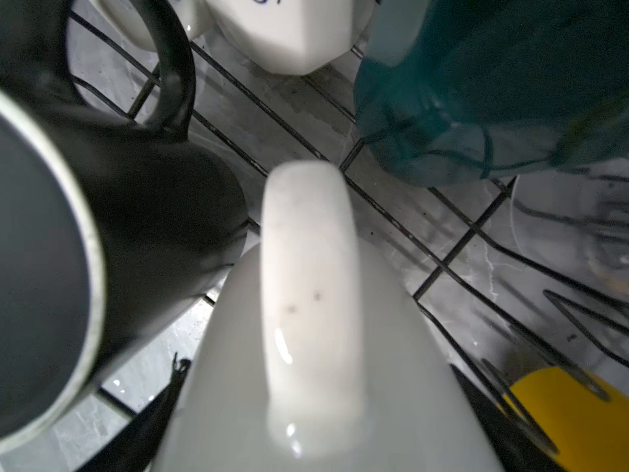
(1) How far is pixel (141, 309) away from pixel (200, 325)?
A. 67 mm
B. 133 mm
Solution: B. 133 mm
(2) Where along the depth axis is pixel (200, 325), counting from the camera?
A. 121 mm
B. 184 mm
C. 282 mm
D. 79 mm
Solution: B. 184 mm
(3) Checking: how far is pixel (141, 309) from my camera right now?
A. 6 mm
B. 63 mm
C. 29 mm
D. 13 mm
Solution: B. 63 mm
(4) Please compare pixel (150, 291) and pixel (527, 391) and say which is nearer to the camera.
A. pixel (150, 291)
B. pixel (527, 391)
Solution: A. pixel (150, 291)
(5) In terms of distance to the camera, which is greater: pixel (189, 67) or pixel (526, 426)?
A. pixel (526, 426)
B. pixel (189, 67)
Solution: A. pixel (526, 426)
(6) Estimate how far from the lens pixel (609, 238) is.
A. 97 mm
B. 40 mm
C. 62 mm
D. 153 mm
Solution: A. 97 mm
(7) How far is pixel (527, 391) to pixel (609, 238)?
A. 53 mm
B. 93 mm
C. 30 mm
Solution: B. 93 mm
